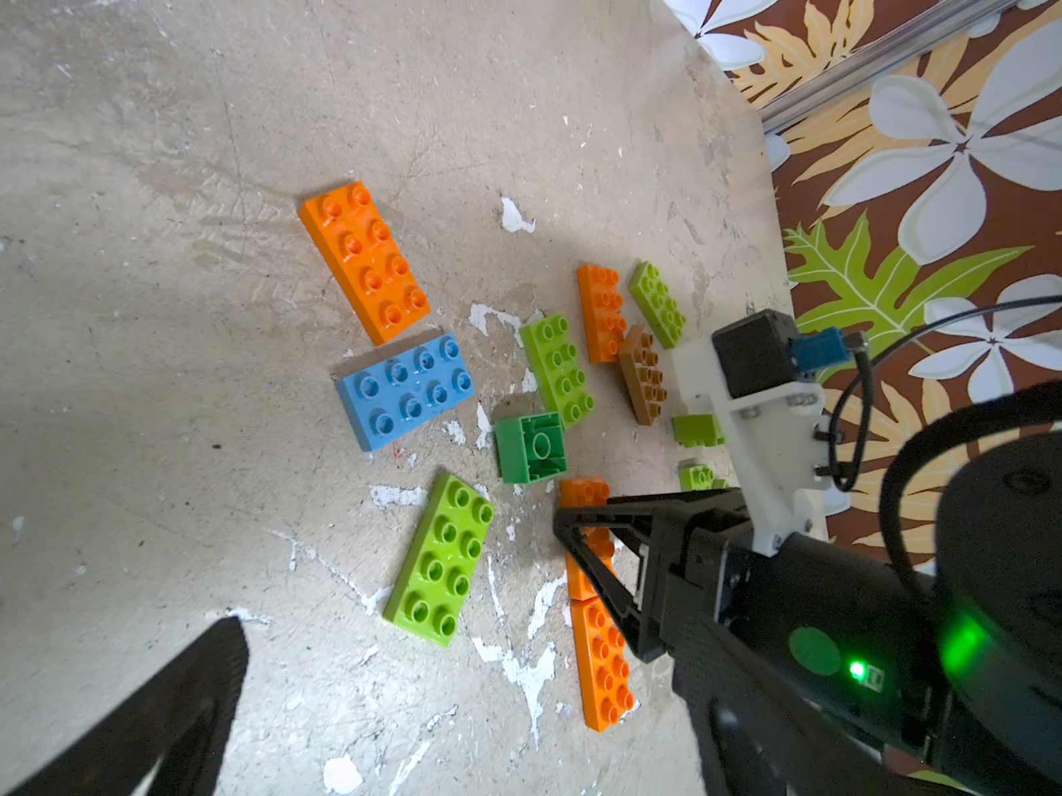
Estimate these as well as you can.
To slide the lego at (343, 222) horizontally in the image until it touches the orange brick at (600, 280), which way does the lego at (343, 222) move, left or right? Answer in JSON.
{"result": "right"}
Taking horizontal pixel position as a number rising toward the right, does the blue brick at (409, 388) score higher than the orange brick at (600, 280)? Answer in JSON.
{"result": "no"}
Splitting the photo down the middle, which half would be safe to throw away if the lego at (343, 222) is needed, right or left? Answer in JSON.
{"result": "right"}
